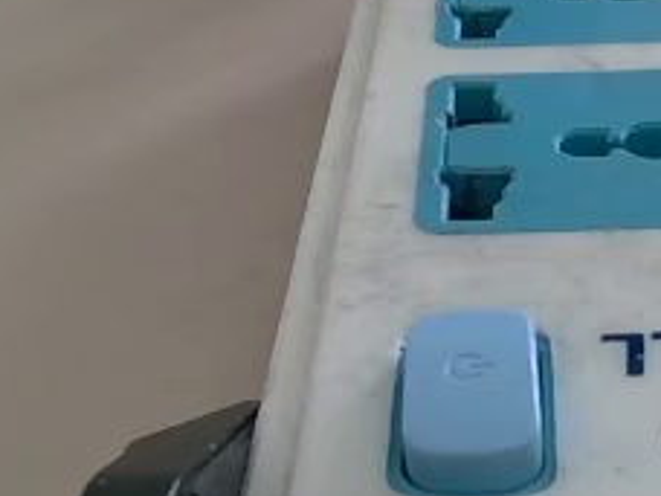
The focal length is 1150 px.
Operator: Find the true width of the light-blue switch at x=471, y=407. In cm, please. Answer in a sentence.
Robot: The light-blue switch at x=471, y=407 is approximately 1.1 cm in width.
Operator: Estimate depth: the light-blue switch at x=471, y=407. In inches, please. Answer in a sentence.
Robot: Seen from the camera, the light-blue switch at x=471, y=407 lies at a depth of 3.4 in.
